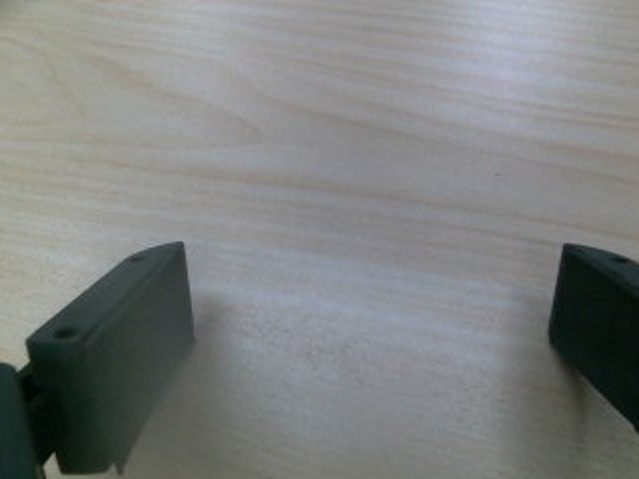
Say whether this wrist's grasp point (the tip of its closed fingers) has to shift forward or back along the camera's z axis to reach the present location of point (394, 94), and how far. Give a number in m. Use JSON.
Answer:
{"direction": "forward", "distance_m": 0.026}

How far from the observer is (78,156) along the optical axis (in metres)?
0.128

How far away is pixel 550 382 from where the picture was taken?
0.096m

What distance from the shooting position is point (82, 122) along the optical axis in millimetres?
134

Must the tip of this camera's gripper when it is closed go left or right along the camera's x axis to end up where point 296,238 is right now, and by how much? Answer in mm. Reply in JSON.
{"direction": "left", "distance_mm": 18}

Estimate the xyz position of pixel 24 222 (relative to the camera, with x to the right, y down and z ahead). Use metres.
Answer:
(-0.079, -0.005, 0.118)

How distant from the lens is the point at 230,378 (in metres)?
0.098

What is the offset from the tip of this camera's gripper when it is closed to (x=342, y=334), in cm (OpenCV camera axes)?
(-0.7, 1.6, -1.0)

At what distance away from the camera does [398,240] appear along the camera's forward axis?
11.3cm

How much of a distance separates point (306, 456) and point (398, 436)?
0.065 feet

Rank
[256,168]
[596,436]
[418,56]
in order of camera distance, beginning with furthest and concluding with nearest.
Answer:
[418,56] > [256,168] > [596,436]

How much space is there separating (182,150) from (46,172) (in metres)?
0.038

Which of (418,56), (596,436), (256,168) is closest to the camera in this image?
(596,436)

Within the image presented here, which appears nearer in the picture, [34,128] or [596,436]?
[596,436]

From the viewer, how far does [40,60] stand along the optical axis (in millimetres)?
148

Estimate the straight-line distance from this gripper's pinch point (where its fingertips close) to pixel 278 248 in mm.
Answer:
23

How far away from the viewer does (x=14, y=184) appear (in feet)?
0.406

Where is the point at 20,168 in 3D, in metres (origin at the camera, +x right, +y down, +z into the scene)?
(-0.085, -0.020, 0.126)

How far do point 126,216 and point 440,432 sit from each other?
0.095 metres

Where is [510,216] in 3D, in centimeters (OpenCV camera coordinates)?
(5.2, -0.6, 11.6)

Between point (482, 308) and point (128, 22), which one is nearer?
point (482, 308)

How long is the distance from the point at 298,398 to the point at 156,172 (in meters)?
0.074

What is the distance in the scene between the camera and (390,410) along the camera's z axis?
9.4cm

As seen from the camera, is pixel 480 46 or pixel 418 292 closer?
pixel 418 292

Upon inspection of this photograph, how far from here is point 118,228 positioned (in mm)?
116

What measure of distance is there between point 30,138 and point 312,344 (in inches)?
4.14

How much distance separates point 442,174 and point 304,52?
0.065m
